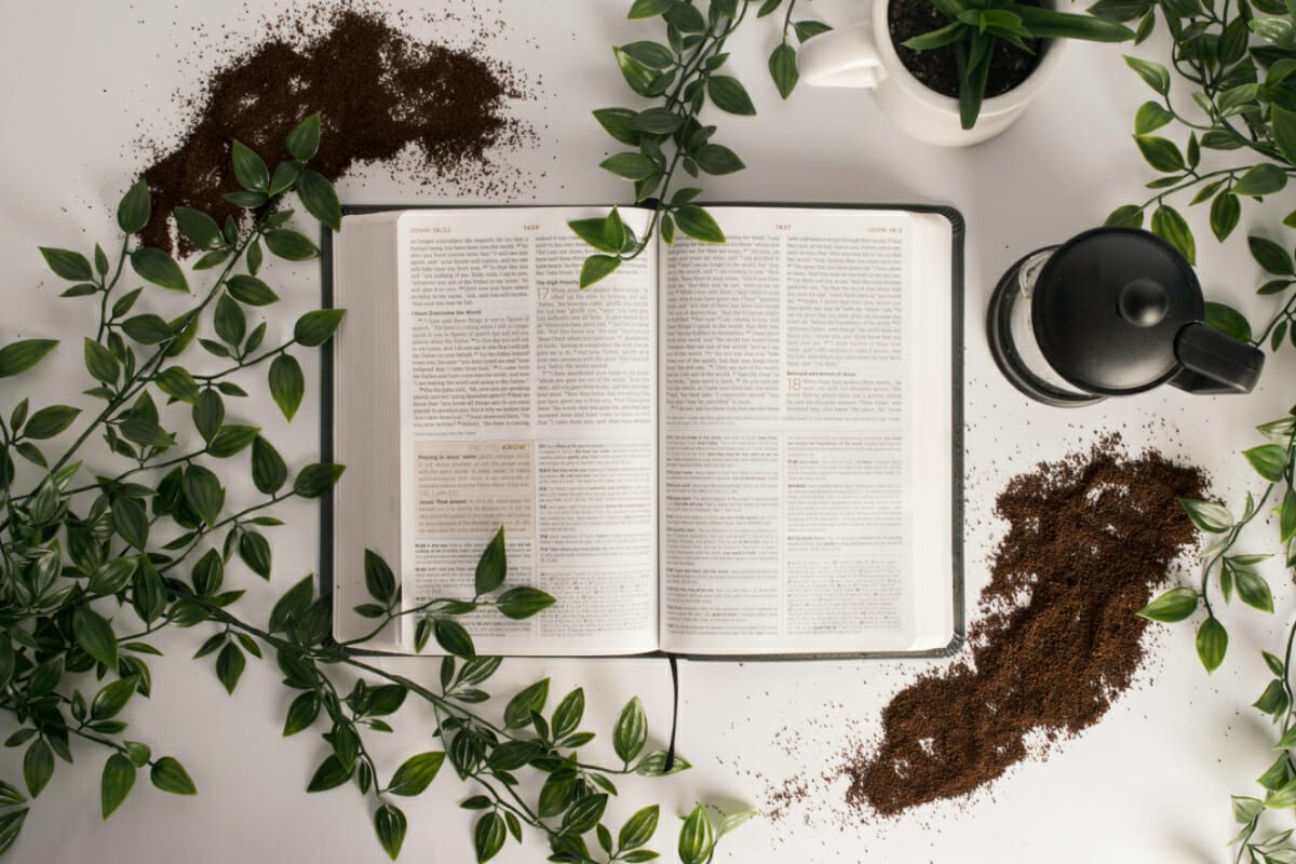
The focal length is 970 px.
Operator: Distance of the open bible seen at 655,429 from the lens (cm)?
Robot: 49.0 cm.
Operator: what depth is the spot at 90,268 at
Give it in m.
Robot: 0.500 m.
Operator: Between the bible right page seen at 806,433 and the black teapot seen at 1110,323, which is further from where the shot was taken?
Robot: The bible right page.
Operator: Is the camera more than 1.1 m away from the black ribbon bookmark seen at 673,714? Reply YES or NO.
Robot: NO.
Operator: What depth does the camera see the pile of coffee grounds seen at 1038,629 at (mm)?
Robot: 515 mm.
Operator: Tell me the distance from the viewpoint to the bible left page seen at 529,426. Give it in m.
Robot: 0.490 m.
